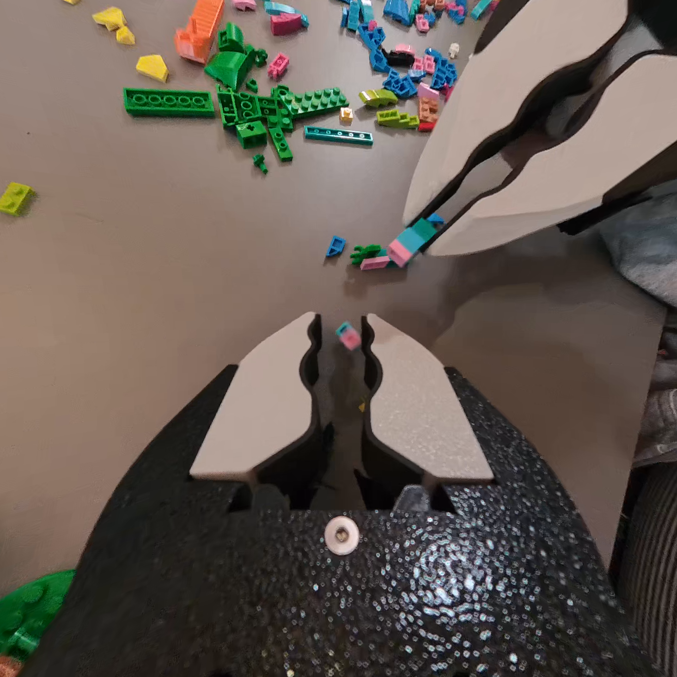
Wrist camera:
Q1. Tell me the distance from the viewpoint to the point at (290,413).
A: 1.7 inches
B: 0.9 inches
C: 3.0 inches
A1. C

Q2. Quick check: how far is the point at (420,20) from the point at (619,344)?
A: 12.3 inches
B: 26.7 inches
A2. A

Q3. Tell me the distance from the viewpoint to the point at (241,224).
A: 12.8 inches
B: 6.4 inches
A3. B

